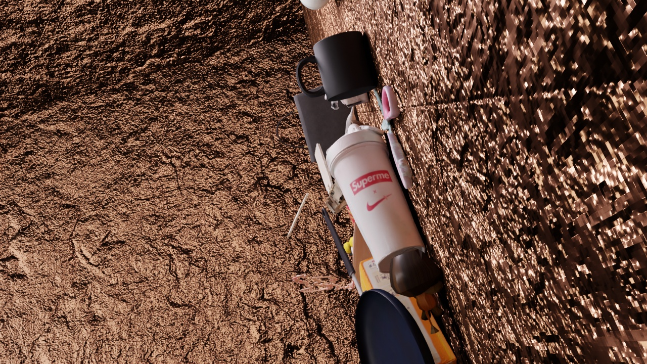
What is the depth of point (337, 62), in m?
0.618
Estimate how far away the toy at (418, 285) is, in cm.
55.3
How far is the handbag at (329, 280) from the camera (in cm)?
85.1
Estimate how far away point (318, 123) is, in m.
1.081
